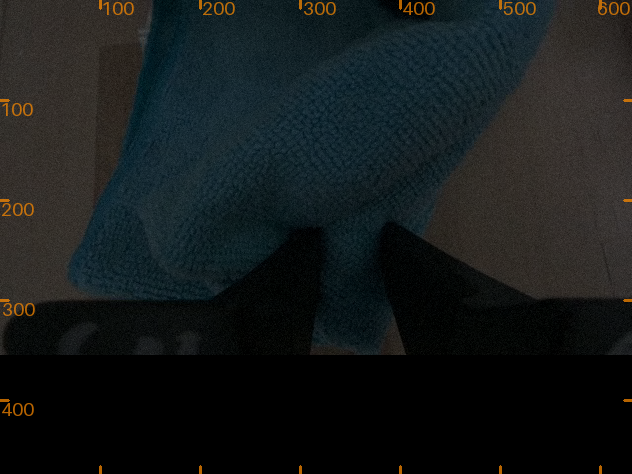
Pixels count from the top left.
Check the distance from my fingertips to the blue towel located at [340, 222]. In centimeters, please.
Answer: 1.7 cm.
